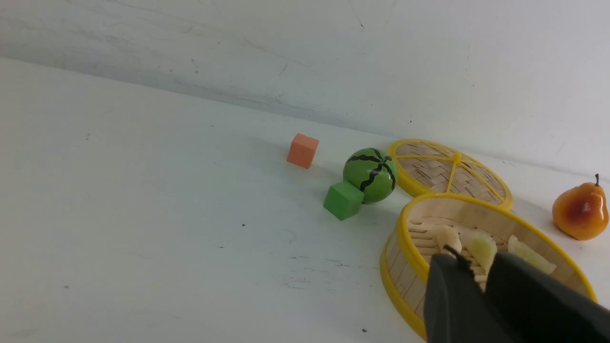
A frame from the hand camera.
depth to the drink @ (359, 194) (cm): not visible
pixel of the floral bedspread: not in frame
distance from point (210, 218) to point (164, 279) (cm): 10.2
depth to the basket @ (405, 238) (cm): 44.6
